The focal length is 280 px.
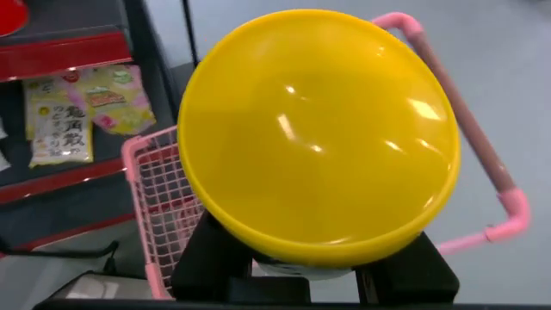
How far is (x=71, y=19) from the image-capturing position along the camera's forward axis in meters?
0.374

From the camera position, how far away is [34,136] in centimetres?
68.9

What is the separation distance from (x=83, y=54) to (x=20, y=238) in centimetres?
95.1

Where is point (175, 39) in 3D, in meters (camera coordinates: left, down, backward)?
(0.429, -0.507, -1.211)

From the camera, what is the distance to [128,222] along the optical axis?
3.674 ft

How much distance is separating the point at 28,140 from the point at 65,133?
0.300 ft

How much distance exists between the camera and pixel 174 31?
1227 millimetres

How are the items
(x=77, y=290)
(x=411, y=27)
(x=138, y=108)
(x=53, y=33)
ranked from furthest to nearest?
(x=77, y=290)
(x=138, y=108)
(x=411, y=27)
(x=53, y=33)

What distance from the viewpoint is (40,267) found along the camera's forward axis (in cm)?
104.0

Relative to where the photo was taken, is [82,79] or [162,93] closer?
[82,79]

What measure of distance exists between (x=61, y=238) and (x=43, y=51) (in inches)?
36.71

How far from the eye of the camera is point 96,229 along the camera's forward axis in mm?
1070

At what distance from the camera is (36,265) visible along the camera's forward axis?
1.039 metres

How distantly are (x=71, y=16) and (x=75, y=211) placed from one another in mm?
877

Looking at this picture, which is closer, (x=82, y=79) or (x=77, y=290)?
(x=82, y=79)

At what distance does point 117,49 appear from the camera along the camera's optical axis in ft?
1.286

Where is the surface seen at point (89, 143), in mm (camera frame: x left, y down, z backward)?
(471, -36, -717)
